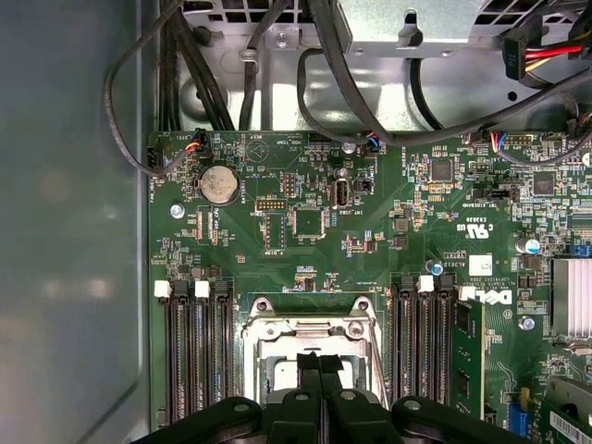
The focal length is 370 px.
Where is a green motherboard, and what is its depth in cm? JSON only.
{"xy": [307, 226], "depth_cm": 20.2}
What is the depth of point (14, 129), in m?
0.109
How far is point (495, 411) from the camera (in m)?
0.196
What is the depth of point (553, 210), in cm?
20.3
